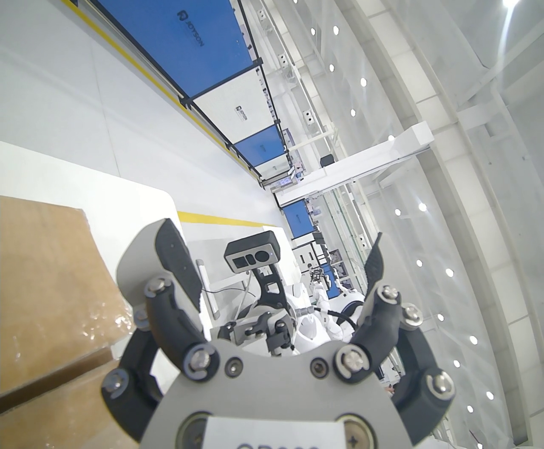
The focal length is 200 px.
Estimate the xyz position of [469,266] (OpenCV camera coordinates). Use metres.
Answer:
(4.256, 0.930, 4.249)

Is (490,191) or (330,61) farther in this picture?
(330,61)

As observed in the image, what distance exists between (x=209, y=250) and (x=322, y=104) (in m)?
6.43

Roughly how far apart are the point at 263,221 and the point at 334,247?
145.35 inches

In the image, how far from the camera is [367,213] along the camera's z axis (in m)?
6.67

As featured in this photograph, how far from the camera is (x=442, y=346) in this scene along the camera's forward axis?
5894mm

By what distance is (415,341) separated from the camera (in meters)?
0.07

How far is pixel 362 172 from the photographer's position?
4.93 m

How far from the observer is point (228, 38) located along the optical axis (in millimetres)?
1913

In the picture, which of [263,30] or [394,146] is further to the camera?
[263,30]

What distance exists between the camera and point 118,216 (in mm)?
376

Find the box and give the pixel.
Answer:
[43,276]

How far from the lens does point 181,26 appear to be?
5.524ft

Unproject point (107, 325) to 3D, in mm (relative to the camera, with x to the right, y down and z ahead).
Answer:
(-131, 78, 149)

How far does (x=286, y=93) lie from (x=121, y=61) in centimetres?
537.1

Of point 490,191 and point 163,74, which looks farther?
point 490,191

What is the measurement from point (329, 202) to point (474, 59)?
479.0 cm

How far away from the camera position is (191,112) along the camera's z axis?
2677 millimetres
